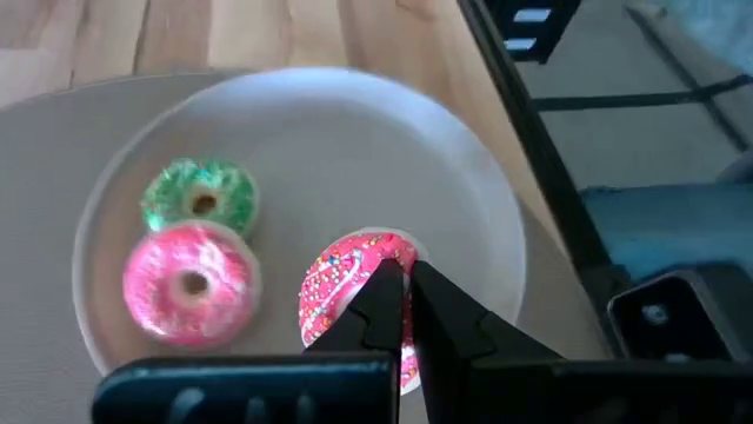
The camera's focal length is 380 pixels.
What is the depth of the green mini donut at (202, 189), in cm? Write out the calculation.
Actual size ≈ 4.7 cm
Edges: (144, 193), (258, 199)
Size in pixels = sqrt((258 - 144)^2 + (199 - 193)^2) = 114 px
Distance from the camera = focal length * actual size / size in pixels = 380 * 4.7 / 114 = 15.7 cm
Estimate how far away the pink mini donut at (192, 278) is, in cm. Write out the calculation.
Actual size ≈ 5.1 cm
Edges: (124, 283), (260, 283)
Size in pixels = 260 - 124 = 136 px
Distance from the camera = focal length * actual size / size in pixels = 380 * 5.1 / 136 = 14.2 cm
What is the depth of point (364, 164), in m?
0.199
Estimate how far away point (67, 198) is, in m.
0.173
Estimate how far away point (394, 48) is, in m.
0.254
